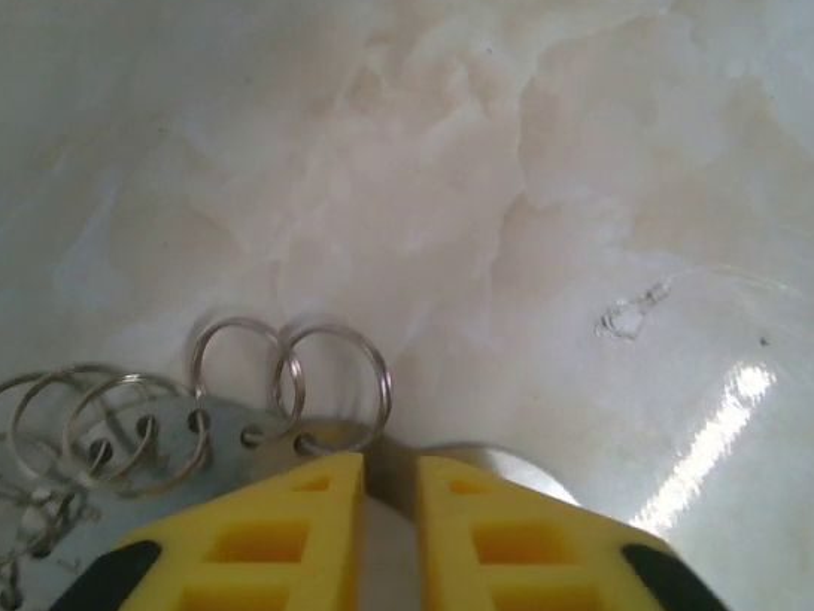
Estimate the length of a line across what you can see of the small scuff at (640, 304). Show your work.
Physical size ≈ 1.5 cm
Edges: (610, 335), (665, 280)
Size in the image = √((665 - 610)² + (335 - 280)²) = 78 px
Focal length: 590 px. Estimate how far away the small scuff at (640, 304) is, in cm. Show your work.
Distance from the camera = focal length × physical size / size in the image = 590 × 1.5 / 78 = 11.3 cm
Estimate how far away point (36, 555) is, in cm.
10.4
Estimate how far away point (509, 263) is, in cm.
11.3
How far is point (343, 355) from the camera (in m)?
0.110
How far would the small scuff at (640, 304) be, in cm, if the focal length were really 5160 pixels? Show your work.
Distance from the camera = focal length × physical size / size in the image = 5160 × 1.5 / 78 = 99.2 cm
